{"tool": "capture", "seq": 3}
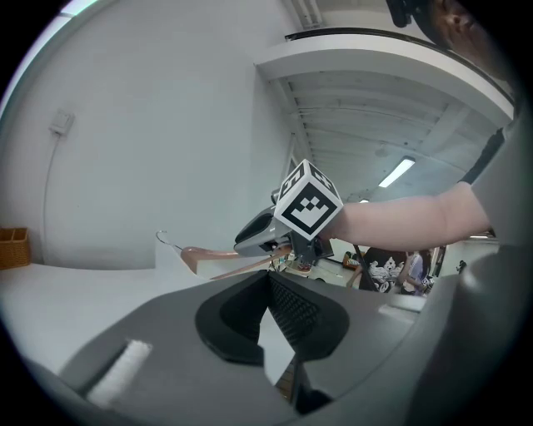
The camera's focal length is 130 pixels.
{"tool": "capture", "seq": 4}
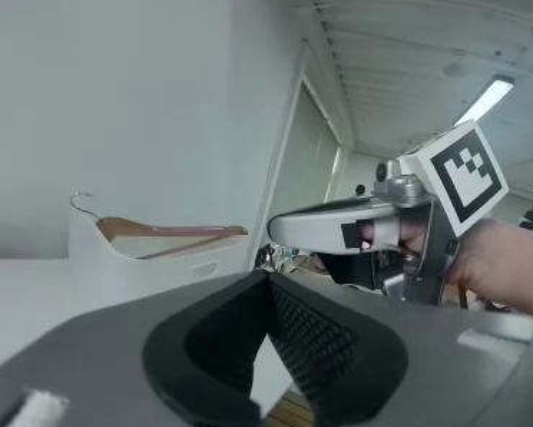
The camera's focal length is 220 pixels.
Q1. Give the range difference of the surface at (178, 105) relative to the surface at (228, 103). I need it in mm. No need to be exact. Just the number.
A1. -266

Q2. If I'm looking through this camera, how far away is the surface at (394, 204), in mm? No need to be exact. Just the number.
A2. 140

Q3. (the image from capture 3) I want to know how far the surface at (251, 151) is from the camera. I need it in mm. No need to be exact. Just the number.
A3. 1073

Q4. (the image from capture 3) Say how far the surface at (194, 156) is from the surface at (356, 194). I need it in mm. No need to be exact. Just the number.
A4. 4988

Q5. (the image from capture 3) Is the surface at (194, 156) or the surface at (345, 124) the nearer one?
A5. surface at (194, 156)

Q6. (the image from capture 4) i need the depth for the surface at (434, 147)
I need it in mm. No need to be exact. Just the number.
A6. 120

